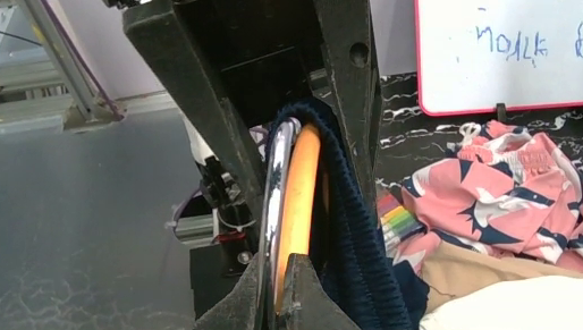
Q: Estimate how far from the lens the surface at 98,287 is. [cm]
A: Looks like 67.1 centimeters.
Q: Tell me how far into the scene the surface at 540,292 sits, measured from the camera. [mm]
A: Looks like 535 millimeters.
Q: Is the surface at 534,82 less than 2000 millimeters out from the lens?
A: yes
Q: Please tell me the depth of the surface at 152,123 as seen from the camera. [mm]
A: Somewhere near 884 millimeters.
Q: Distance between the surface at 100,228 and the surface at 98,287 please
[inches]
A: I'd say 4.0 inches.
